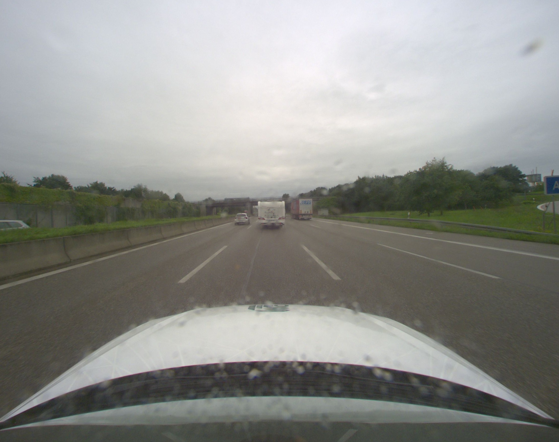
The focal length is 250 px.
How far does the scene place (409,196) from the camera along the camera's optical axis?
38.2m

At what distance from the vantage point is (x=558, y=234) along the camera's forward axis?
45.9 ft

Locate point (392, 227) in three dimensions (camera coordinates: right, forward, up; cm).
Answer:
(998, 2286, -56)

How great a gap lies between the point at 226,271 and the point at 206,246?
5124mm

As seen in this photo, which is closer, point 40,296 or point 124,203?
point 40,296

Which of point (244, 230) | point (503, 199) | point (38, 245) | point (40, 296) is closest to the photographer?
point (40, 296)

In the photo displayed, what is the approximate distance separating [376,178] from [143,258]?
81.7 meters

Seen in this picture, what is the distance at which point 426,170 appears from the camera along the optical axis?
45044mm

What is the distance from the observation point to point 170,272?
6.29 meters

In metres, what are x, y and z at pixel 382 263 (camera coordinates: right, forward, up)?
(2.91, 7.34, -1.19)

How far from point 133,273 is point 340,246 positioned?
7920 mm

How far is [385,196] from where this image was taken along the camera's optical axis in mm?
64963

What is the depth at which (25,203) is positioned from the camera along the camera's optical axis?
31356mm

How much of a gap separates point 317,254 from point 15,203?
41521 millimetres

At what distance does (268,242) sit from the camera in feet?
42.2

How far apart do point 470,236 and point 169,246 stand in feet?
52.4

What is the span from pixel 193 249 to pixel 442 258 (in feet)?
29.3

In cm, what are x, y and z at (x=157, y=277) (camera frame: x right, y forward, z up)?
(-287, 570, -131)

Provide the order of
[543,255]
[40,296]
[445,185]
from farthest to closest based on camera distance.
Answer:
[445,185] → [543,255] → [40,296]

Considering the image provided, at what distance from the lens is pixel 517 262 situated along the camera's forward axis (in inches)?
294

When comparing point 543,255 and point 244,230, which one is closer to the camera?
point 543,255

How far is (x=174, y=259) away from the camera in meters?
8.07

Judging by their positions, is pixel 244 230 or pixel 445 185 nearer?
pixel 244 230
